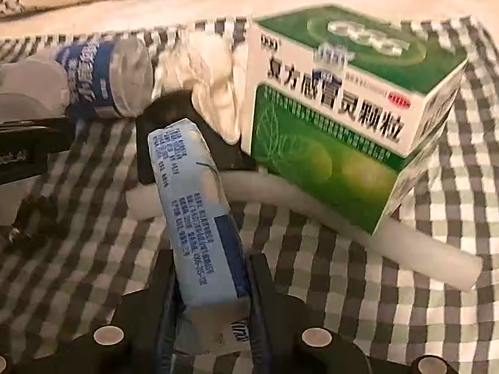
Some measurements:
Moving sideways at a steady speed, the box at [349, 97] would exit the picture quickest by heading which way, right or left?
Right

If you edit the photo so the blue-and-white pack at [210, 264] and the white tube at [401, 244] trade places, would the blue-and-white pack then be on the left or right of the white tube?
Right

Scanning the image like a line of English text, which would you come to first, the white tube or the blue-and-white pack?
The blue-and-white pack

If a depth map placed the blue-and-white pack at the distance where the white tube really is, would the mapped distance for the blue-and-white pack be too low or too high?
Too high

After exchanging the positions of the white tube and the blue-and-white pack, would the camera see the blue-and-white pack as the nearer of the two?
No

